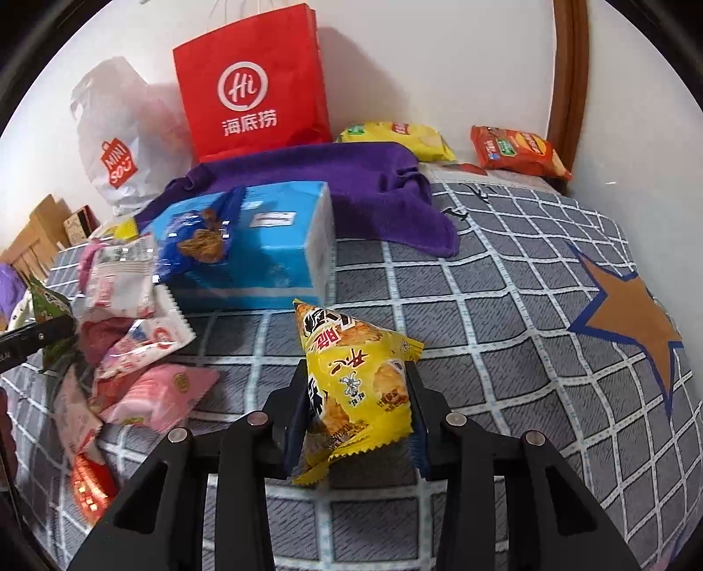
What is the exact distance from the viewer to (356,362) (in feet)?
0.292

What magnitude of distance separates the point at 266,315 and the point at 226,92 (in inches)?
14.53

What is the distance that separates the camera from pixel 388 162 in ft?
1.020

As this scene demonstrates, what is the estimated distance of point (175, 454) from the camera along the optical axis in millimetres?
53

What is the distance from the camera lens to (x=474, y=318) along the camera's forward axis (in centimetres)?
15.9

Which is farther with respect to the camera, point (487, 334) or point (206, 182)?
point (206, 182)

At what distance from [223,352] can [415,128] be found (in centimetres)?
43.3

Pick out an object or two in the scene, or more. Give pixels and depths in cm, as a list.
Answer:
- yellow snack packet (356,387): 8.3 cm
- yellow chip bag (404,136): 36.2 cm
- orange chip bag (514,149): 35.2 cm
- bedspread (505,330): 15.0 cm
- light blue box (264,246): 13.5 cm

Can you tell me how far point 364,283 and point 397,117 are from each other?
399mm

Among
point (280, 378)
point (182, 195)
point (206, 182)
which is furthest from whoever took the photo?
point (206, 182)

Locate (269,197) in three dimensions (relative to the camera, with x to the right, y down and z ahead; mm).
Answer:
(-58, -68, 165)

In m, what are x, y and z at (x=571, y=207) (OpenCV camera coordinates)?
(0.297, -0.127, 0.272)

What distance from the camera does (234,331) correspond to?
0.163m

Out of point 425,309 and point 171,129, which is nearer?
point 425,309

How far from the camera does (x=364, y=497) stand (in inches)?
3.58

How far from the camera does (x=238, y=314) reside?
0.566ft

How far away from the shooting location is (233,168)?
0.365m

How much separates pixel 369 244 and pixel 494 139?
35.5 cm
